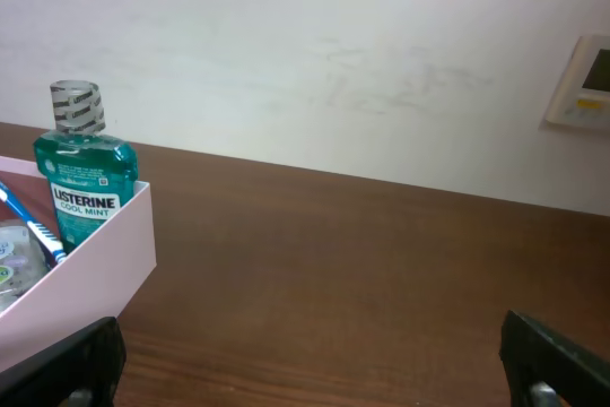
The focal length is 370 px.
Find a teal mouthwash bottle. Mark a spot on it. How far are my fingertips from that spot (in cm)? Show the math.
Where the fingertips would meet: at (298, 337), depth ~ 9.5 cm
Teal mouthwash bottle: at (85, 159), depth ~ 27.7 cm
Ahead = object depth - fingertip depth = 27.7 - 9.5 = 18.2 cm
Right of the fingertips ~ -16.3 cm
Down from the fingertips ~ -6.7 cm
Distance = sqrt(ahead**2 + right**2 + down**2) = sqrt(18.2**2 + (-16.3)**2 + (-6.7)**2) = 25.3 cm
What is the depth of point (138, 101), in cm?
60.0
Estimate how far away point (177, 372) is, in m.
0.269
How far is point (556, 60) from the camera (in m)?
0.514
